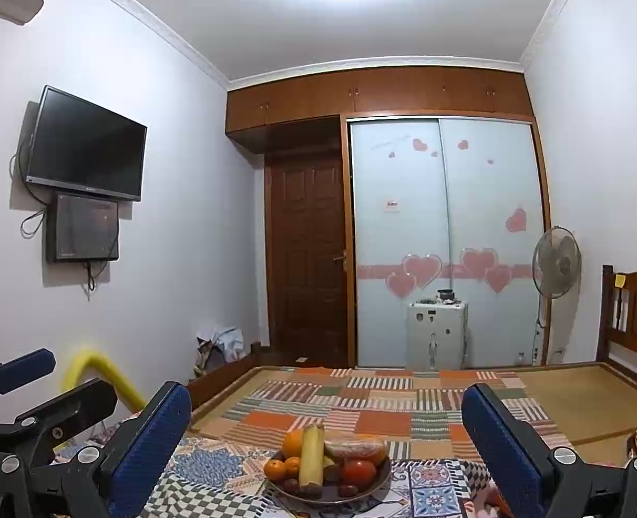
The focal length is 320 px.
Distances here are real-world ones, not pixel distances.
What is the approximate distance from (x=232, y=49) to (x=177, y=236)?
1.545 m

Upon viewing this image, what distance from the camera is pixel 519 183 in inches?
82.43

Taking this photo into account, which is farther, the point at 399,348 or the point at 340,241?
the point at 340,241

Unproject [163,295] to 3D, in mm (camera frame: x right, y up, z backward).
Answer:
(-961, -207, -1843)

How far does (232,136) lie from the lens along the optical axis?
2755 millimetres

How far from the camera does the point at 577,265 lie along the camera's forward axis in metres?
1.544

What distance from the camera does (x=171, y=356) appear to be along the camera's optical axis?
1.848 meters

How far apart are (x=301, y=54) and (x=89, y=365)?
260.0 centimetres

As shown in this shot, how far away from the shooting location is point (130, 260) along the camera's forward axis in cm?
158.1

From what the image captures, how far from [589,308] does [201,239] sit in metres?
2.686

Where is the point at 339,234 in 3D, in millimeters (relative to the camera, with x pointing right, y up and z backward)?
(193, 233, -3053)

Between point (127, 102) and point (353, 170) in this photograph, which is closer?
point (127, 102)

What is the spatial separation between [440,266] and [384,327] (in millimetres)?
617

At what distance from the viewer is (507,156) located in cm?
212.0

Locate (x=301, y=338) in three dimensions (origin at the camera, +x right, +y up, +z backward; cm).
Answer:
(-16.4, -77.5, -312.4)

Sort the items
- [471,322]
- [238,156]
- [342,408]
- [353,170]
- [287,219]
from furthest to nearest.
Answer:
[287,219] → [238,156] → [353,170] → [471,322] → [342,408]

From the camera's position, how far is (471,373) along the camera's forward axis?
1.363 metres

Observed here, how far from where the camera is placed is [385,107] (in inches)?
92.19

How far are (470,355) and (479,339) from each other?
5.27 inches

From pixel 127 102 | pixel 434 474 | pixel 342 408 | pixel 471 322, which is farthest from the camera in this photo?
pixel 471 322

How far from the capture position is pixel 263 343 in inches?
128.31

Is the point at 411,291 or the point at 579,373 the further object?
the point at 411,291

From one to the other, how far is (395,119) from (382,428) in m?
2.225
